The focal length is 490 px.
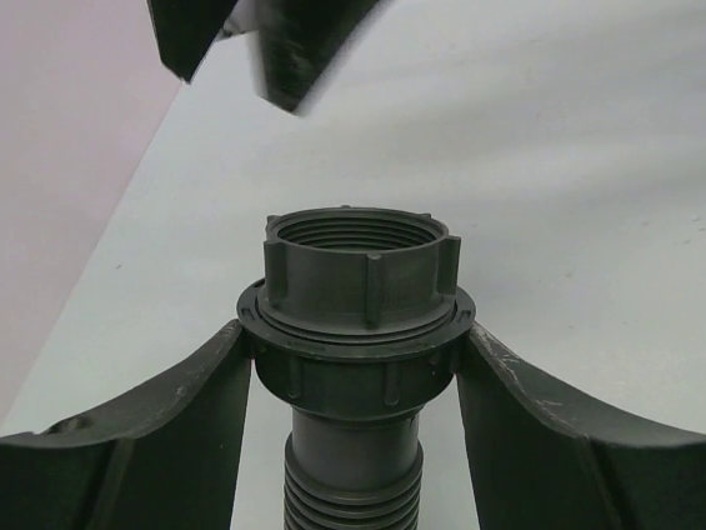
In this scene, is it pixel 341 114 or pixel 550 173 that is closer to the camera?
pixel 550 173

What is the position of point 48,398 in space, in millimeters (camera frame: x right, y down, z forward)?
(-323, 141, 519)

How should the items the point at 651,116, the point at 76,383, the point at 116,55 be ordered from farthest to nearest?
the point at 116,55, the point at 76,383, the point at 651,116

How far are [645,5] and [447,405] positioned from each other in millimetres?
409

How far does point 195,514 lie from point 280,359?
0.155ft

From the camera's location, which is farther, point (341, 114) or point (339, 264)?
point (341, 114)

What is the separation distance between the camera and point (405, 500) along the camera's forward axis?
15.3 cm

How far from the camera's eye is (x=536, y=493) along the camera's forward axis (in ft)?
0.264

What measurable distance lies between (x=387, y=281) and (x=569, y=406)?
57 millimetres

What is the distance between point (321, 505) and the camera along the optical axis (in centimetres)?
14.9

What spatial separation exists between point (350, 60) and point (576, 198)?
1.139ft

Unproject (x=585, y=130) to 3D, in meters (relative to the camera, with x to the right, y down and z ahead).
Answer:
(0.195, -0.113, 0.402)

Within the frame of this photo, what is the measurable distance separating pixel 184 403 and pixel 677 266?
0.337 m

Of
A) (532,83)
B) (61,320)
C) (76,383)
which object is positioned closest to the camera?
(532,83)

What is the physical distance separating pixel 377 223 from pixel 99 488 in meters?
0.124

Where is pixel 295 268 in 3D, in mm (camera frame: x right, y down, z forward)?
(-15, 1, 131)

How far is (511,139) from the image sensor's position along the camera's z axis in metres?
0.430

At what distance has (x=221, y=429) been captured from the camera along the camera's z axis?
4.38 inches

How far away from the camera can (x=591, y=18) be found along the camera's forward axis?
1.520 feet

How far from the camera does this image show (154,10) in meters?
0.195

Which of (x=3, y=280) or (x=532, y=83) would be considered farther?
(x=3, y=280)

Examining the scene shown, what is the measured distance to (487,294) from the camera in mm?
366

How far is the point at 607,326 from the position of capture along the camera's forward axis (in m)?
0.317
